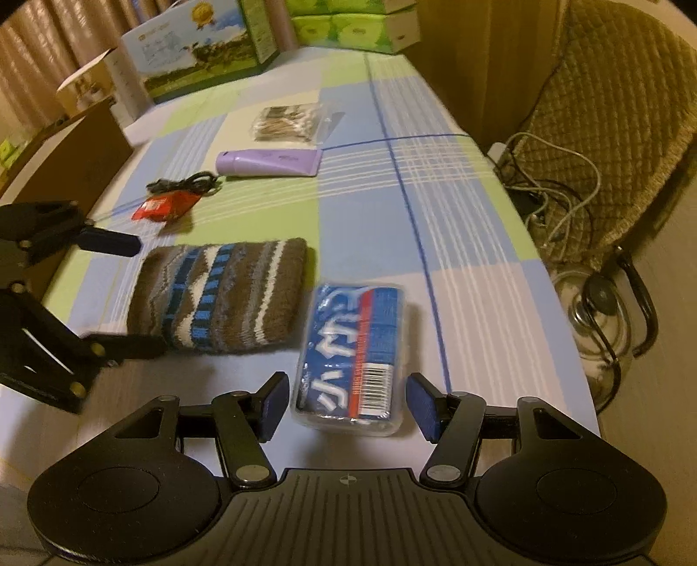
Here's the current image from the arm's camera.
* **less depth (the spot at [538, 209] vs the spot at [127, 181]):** The spot at [127, 181].
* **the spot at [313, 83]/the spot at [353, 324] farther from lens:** The spot at [313, 83].
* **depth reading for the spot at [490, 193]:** 25.4 centimeters.
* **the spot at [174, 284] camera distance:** 21.5 centimeters.
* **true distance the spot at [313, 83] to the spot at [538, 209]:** 51.6 centimeters.
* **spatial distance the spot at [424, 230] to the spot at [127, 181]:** 41.9 centimeters.
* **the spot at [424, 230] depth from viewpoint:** 24.3 centimeters.
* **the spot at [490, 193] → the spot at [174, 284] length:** 26.6 centimeters.
